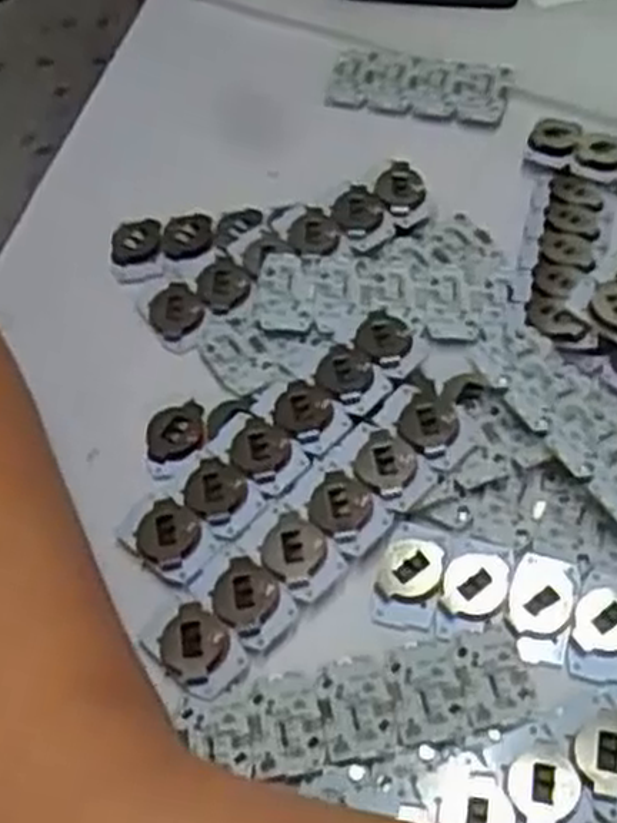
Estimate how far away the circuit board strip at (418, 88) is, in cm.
43.7
